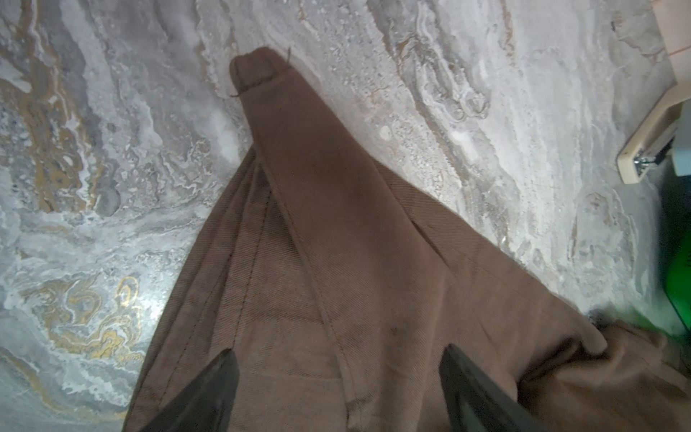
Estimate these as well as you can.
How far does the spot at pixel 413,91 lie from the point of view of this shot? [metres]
About 0.192 m from the camera.
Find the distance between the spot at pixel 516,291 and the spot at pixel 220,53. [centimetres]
About 31.3 cm, straight-line.
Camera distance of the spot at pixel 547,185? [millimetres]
It's roughly 255 mm from the lens.
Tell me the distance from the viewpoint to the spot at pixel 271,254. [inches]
The camera is 6.3 in from the spot at pixel 271,254.
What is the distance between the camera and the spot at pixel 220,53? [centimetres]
The depth is 14.6 cm.
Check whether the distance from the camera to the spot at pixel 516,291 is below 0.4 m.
Yes.
